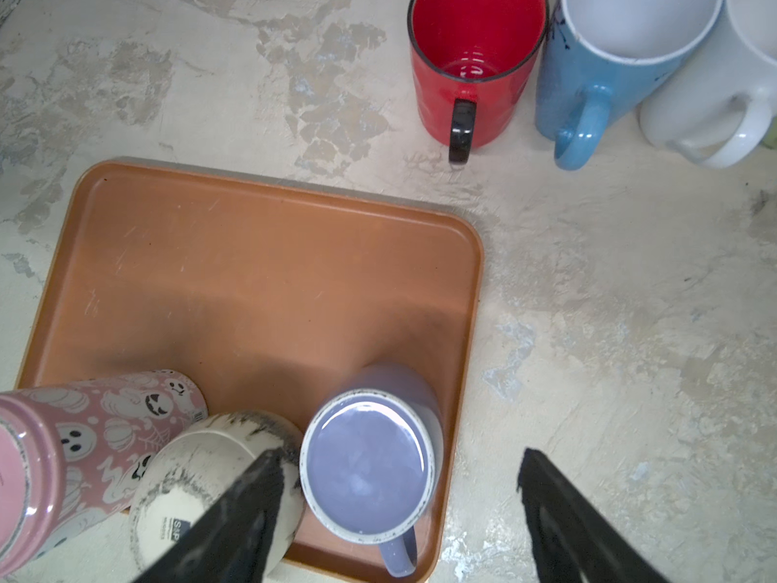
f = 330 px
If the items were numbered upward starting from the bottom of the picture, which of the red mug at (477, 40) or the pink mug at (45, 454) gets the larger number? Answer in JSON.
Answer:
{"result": "the red mug"}
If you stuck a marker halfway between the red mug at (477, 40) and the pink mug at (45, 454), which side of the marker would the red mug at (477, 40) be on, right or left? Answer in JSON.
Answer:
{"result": "right"}
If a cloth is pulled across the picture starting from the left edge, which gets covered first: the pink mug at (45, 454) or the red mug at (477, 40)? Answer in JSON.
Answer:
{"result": "the pink mug"}
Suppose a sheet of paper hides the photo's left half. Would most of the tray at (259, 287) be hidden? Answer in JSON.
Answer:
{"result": "yes"}
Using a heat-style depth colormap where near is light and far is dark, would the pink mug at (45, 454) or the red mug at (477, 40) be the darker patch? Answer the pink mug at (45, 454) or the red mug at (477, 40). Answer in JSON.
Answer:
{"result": "the red mug"}
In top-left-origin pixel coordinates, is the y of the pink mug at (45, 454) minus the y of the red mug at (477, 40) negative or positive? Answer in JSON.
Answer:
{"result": "positive"}
